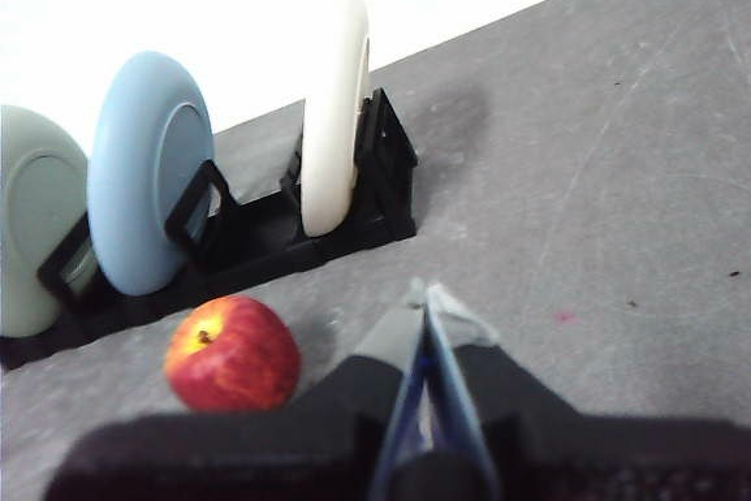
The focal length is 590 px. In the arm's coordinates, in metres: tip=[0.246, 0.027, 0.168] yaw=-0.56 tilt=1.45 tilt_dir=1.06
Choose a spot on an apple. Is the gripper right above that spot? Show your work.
Apple: pixel (232, 354)
Going straight down, the gripper lands: below the image
Offset right in the image: about -0.151 m
Offset up in the image: about 0.133 m
Image right, in the arm's axes = (cos(yaw), sin(yaw)) = (cos(-0.56), sin(-0.56)) = (0.847, -0.531)
Image up, in the arm's axes = (-sin(yaw), cos(yaw)) = (0.531, 0.847)
Move = offset right * image right + offset up * image up = -0.151 * (0.847, -0.531) + 0.133 * (0.531, 0.847) = (-0.057, 0.193) m
Target = tip + move = (0.246, 0.027) + (-0.057, 0.193) = (0.189, 0.220) m
Distance to move = sqrt((-0.057)^2 + 0.193^2) = 0.201 m
Lined up (within 0.02 m)? 0.201 >= 0.02, so no
